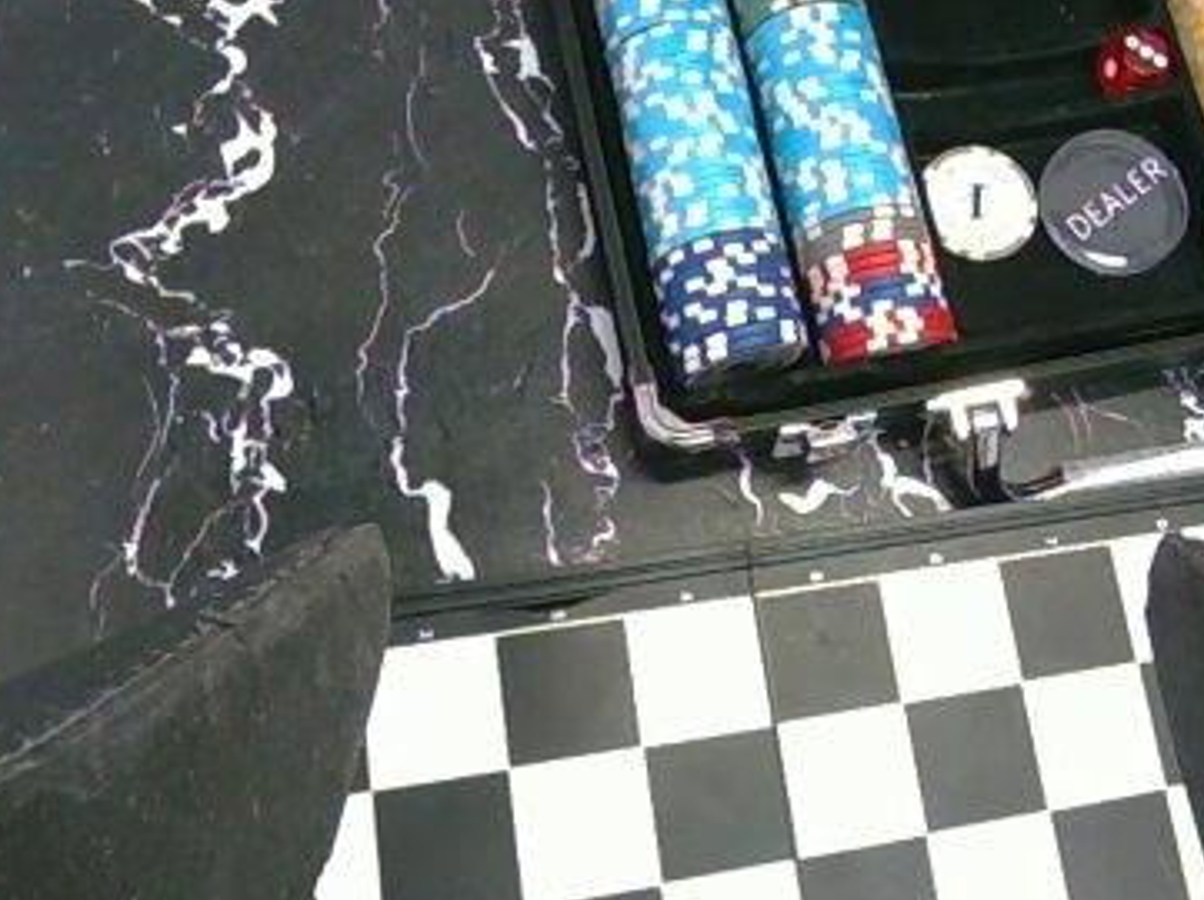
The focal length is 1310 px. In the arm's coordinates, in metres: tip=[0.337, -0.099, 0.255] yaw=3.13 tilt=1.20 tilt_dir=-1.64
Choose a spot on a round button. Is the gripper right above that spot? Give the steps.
Round button: at (1115, 198)
Spot straight below the gripper: (650, 725)
Offset right in the image ~ 0.146 m
Offset up in the image ~ 0.171 m
Image right, in the arm's axes = (cos(yaw), sin(yaw)) = (cos(3.13), sin(3.13)) = (-1.000, 0.012)
Image up, in the arm's axes = (-sin(yaw), cos(yaw)) = (-0.012, -1.000)
Move = offset right * image right + offset up * image up = 0.146 * (-1.000, 0.012) + 0.171 * (-0.012, -1.000) = (-0.148, -0.169) m
Target = tip + move = (0.337, -0.099) + (-0.148, -0.169) = (0.189, -0.268) m
Distance to move = sqrt((-0.148)**2 + (-0.169)**2) = 0.225 m
Lined up (within 0.02 m)? 0.225 >= 0.02, so no
